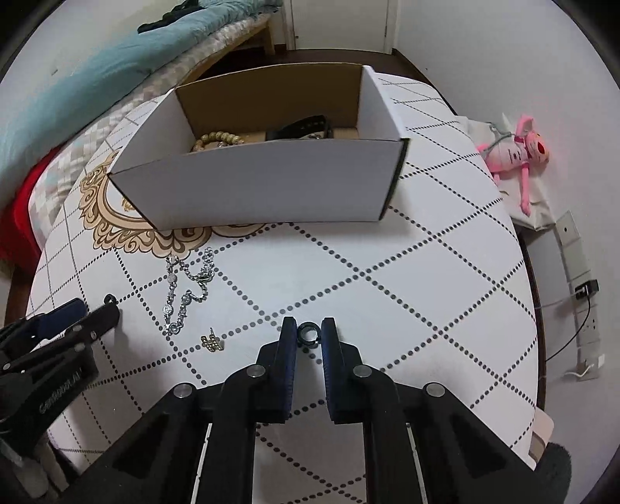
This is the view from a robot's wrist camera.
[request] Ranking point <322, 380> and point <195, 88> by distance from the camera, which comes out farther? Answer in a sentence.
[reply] Point <195, 88> is further away.
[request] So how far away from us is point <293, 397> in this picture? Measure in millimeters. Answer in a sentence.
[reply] Point <293, 397> sits about 118 mm away.
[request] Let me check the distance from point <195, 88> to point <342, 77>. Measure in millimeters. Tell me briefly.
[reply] Around 132 mm.
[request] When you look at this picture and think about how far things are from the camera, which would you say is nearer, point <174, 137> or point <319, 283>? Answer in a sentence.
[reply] Pretty sure it's point <319, 283>.
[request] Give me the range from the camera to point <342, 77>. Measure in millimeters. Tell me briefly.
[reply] 157 mm from the camera.
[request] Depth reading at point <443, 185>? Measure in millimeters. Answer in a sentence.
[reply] It's 175 mm away.
